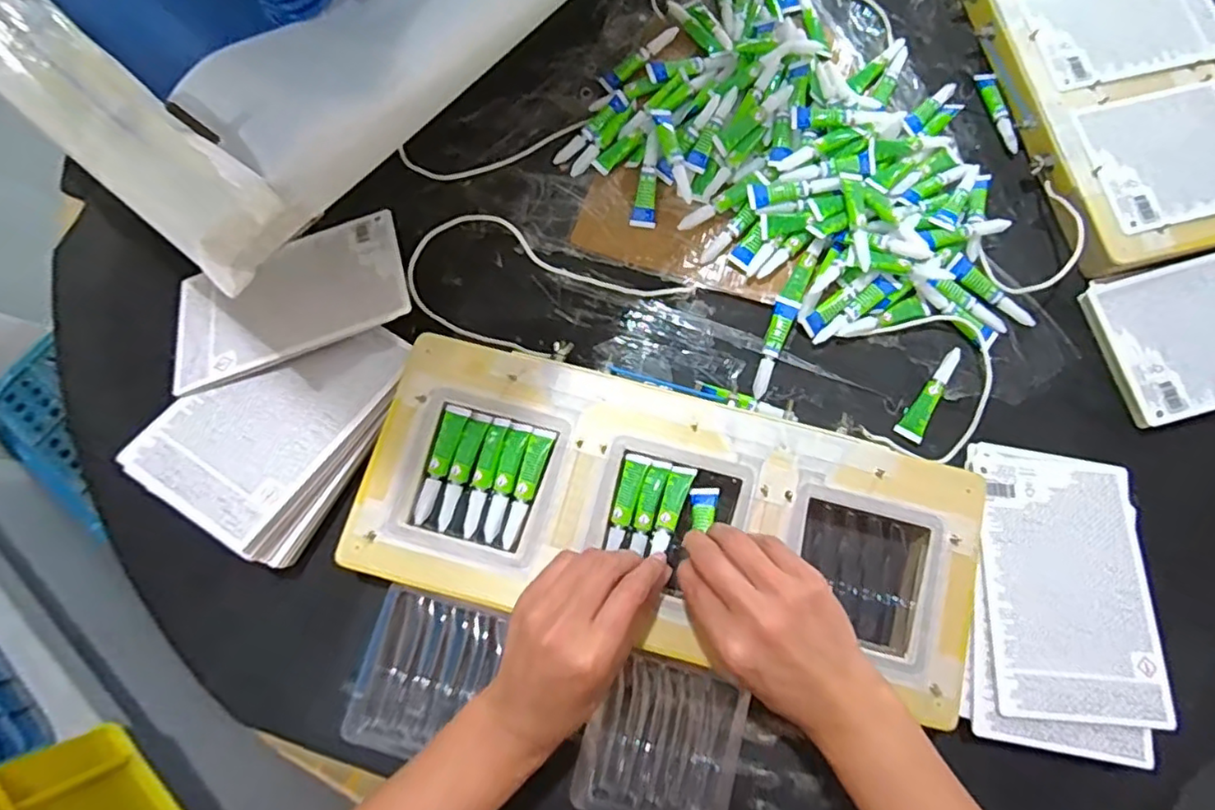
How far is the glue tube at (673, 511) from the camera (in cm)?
42.4
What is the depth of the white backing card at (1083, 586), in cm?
43.6
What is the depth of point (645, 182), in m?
0.516
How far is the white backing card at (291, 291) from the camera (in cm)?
47.7
